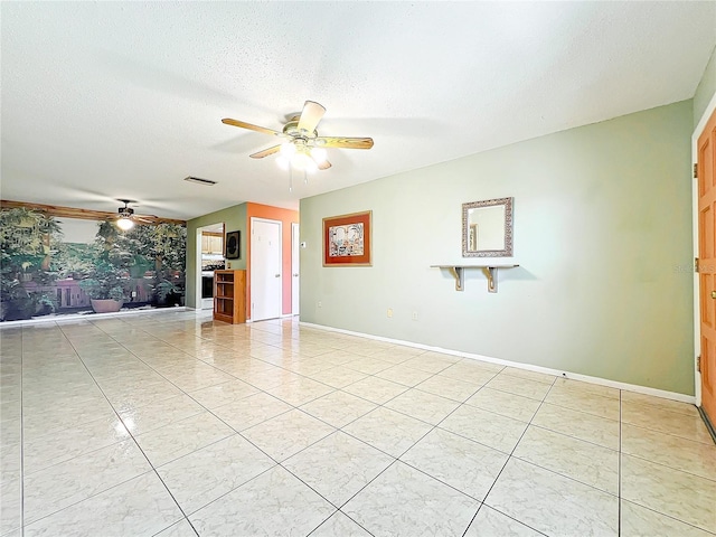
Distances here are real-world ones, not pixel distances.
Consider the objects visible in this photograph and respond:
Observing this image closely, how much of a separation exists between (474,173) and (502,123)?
77 cm

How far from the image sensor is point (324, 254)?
534 cm

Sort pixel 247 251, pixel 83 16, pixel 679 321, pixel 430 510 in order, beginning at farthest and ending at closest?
pixel 247 251, pixel 679 321, pixel 83 16, pixel 430 510

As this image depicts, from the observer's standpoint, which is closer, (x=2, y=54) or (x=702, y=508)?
(x=702, y=508)

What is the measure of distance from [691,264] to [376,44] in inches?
113

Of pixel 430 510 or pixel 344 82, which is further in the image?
pixel 344 82

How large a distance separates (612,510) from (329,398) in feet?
5.72

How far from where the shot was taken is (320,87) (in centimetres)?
222

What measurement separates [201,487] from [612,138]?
391 centimetres

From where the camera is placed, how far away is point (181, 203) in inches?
241

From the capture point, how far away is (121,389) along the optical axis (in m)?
2.65

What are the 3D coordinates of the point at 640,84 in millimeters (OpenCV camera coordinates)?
(2045, -1332, 2207)

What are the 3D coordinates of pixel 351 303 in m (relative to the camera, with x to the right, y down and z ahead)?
(-0.10, 0.56, 4.88)

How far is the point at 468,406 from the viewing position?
2.31 metres

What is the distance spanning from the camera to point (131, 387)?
2.69 metres

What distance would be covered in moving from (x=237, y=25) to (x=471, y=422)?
9.20ft

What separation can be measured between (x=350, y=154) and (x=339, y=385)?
2517mm

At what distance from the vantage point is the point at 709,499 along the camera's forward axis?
1.38 m

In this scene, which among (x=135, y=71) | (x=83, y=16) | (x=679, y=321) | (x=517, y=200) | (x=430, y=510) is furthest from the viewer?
(x=517, y=200)

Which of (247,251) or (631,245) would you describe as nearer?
(631,245)

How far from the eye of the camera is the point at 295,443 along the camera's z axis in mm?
1812

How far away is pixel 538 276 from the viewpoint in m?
3.05

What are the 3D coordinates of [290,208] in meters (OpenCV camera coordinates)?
(-1.49, -1.32, 6.72)
